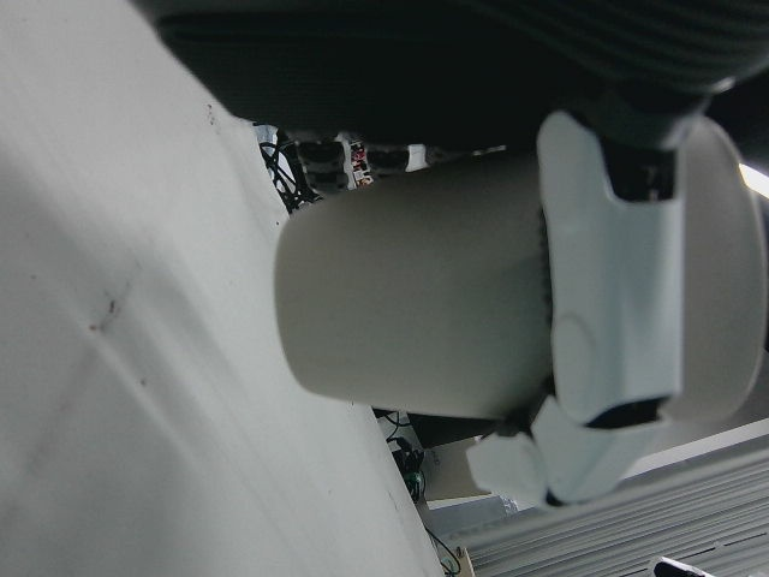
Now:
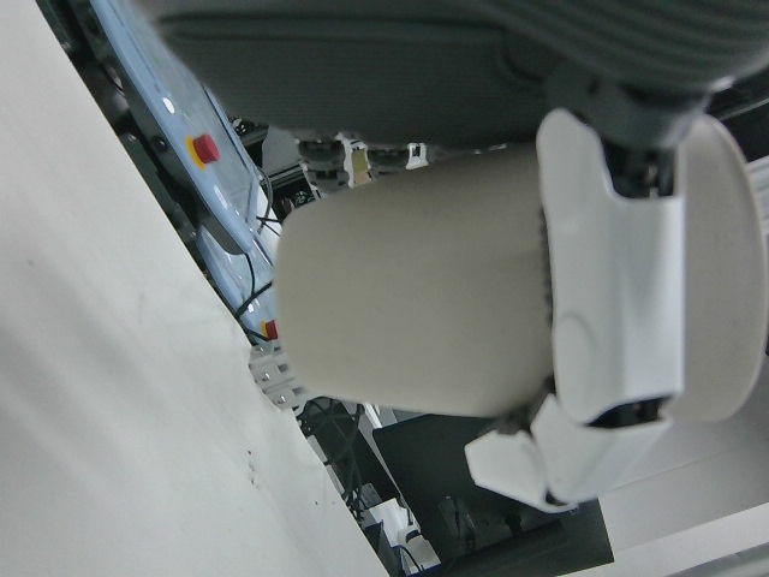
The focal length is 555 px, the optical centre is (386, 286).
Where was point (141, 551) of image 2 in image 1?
[94, 25]
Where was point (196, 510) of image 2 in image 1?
[154, 74]
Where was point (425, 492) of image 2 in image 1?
hidden
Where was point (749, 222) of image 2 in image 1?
moved
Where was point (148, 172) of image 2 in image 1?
out of view
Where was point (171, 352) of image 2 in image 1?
out of view
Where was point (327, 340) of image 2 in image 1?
moved
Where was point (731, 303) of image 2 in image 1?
moved
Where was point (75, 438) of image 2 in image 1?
out of view
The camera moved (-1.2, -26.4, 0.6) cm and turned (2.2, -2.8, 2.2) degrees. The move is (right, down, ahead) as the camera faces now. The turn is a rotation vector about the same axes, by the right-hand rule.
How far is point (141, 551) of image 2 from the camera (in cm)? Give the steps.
Match in image 1: (94, 25)
Lens distortion: small
Without the rotation = (94, 25) rotated by (-2.2, 2.8, -2.2) degrees = (123, 67)
Shift in y = 67 - 551 = -484 px
Pixels from centre = 67 - 286 = -219 px
Depth = (focal length * move down - pixels from centre * move ahead) / shift = (555 * (-26.4) - (-219) * 0.6) / (-484) = (-14652 - (-131.4)) / (-484) = -14520.6 / (-484) = 30.0 cm
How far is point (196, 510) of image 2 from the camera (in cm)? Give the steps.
Match in image 1: (154, 74)
Lens distortion: small
Without the rotation = (154, 74) rotated by (-2.2, 2.8, -2.2) degrees = (181, 110)
Shift in y = 110 - 510 = -400 px
Pixels from centre = 110 - 286 = -176 px
Depth = (focal length * move down - pixels from centre * move ahead) / shift = (555 * (-26.4) - (-176) * 0.6) / (-400) = (-14652 - (-105.6)) / (-400) = -14546.4 / (-400) = 36.4 cm
